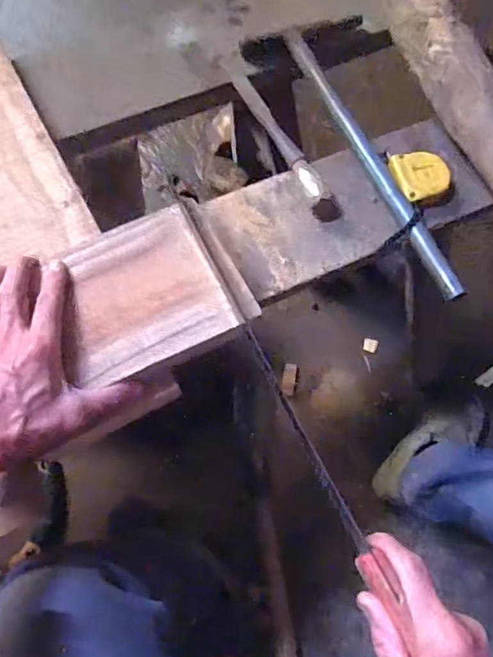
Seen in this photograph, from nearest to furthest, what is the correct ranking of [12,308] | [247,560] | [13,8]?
[12,308] → [247,560] → [13,8]

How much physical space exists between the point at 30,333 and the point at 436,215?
0.44 meters

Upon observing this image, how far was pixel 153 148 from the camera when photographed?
1168 mm

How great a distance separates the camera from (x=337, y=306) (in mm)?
1020

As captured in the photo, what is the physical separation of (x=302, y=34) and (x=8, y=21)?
104.0 cm

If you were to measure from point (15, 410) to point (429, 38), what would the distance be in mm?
578

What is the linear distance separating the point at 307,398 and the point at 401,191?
50.7 cm

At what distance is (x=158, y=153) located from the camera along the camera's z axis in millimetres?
1165

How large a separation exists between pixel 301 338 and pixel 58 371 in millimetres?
685

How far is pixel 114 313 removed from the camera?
434mm

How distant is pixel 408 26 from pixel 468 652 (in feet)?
2.05

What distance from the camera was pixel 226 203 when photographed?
55.6 centimetres

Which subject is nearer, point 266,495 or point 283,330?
point 266,495

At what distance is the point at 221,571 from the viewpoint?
0.85 m

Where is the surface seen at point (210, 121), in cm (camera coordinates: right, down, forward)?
(-8.6, -49.2, 119.9)

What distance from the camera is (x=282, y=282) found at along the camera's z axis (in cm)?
51.6

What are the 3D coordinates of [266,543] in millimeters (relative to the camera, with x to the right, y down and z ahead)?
(32, 354, 828)

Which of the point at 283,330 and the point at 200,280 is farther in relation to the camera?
the point at 283,330

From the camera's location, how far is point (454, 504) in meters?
0.67

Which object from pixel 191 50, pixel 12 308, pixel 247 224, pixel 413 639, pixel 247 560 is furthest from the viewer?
pixel 247 560

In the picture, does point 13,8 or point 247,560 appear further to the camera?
point 13,8

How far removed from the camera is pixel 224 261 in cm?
45.4

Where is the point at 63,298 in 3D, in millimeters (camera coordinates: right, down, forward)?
(-153, -25, 421)
